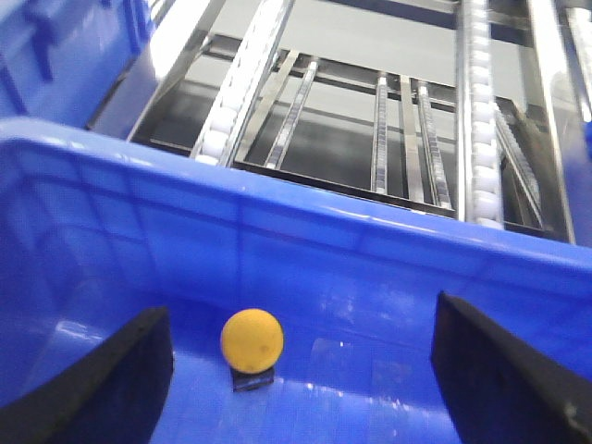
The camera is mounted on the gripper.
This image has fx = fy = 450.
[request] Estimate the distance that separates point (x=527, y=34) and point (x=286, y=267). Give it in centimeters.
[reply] about 62.1 centimeters
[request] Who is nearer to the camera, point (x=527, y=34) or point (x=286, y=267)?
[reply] point (x=286, y=267)
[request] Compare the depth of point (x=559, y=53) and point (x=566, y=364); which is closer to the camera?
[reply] point (x=566, y=364)
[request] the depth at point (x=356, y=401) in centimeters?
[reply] about 34.0 centimeters
